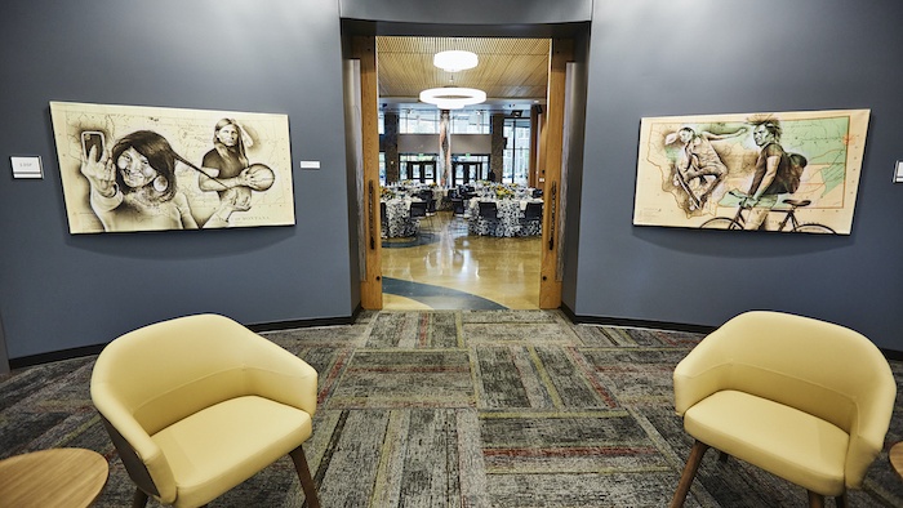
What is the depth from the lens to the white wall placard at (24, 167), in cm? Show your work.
Edge pixels: (11, 167), (42, 167)
Physical span across the view ≈ 22.2 cm
Span in pixels = 42 − 11 = 31 px
Focal length ≈ 430 px
Distance = focal length × physical span ÷ span in pixels = 430 × 22.2 ÷ 31 = 307.9 cm
